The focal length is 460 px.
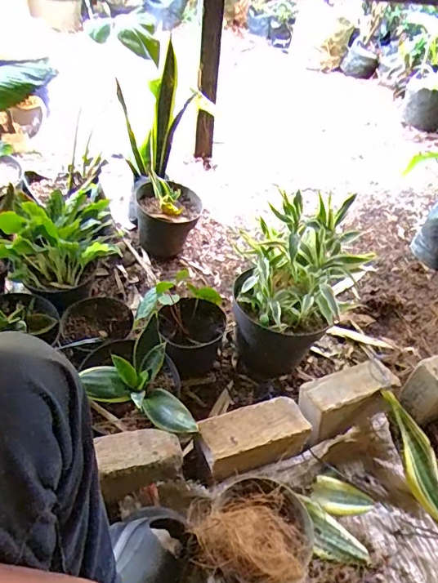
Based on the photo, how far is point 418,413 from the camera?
36.06 inches

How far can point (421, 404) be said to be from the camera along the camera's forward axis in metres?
0.901

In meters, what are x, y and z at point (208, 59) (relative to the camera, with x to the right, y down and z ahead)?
(-0.029, -0.654, 1.285)

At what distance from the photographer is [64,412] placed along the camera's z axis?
1.104 ft

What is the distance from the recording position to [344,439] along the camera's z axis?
0.806m

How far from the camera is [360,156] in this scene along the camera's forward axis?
175.8 cm

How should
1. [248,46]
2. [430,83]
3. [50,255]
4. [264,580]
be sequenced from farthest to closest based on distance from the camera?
[248,46]
[430,83]
[50,255]
[264,580]

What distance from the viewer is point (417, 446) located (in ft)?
2.686

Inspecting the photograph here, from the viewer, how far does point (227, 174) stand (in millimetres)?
1614

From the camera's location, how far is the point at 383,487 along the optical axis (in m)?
0.839

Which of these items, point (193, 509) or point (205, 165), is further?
point (205, 165)

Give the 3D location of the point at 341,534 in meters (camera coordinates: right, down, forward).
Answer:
(0.203, 0.403, 0.758)

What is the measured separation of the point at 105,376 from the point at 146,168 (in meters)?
0.719

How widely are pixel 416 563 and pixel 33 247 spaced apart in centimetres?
88.3

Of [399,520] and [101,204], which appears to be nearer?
[399,520]

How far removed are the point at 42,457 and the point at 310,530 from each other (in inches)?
19.18

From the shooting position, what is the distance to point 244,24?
2.455 metres

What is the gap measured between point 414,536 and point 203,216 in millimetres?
973

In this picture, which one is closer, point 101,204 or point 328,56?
point 101,204

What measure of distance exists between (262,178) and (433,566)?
121.5cm

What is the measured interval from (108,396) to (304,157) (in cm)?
122.0

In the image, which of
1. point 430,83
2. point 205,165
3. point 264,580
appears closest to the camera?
point 264,580

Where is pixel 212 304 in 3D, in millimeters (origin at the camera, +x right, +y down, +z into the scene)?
(-15, 30, 1007)
